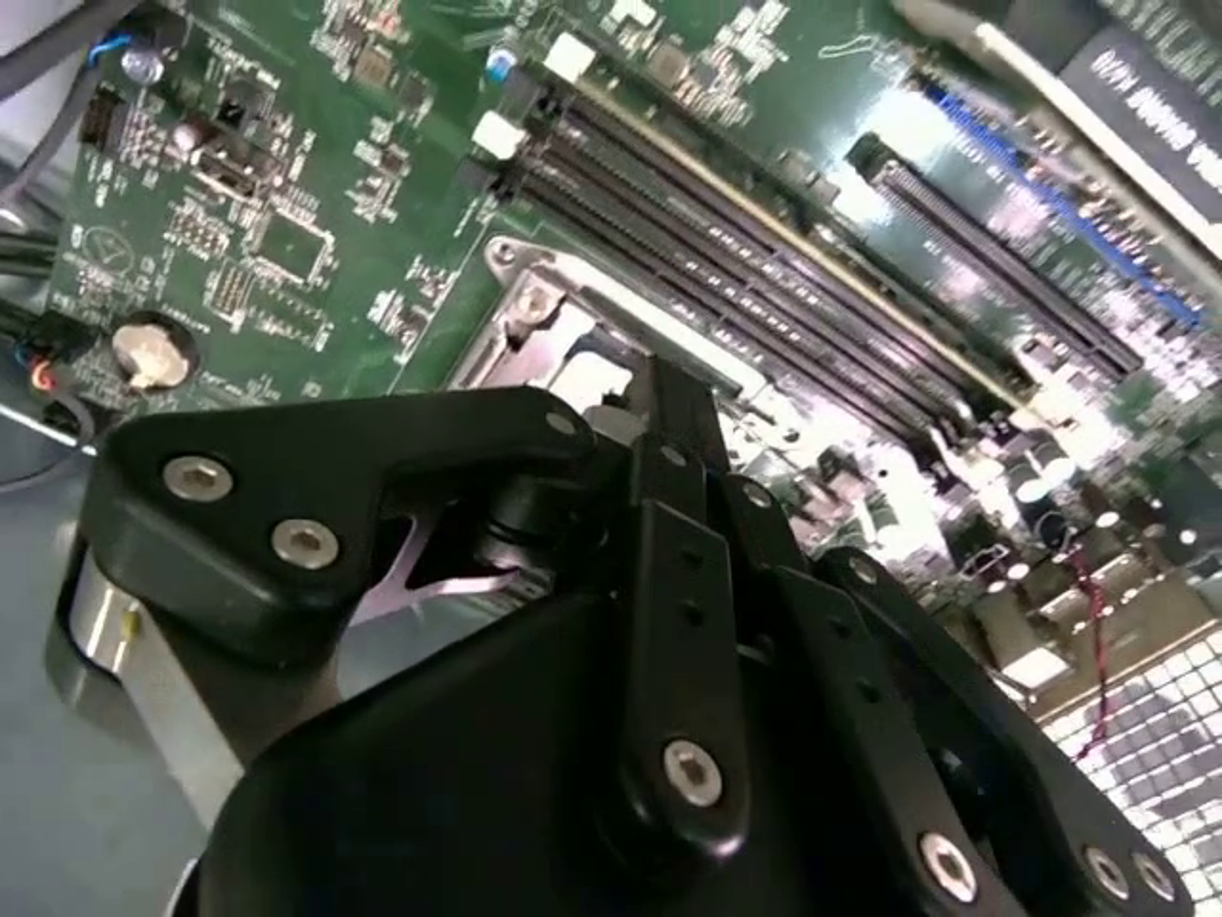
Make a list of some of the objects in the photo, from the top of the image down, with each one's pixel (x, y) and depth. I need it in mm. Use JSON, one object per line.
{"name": "green motherboard", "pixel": [289, 190], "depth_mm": 182}
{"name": "red wire", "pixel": [42, 379], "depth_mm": 195}
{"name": "red wire", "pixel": [1096, 598], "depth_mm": 230}

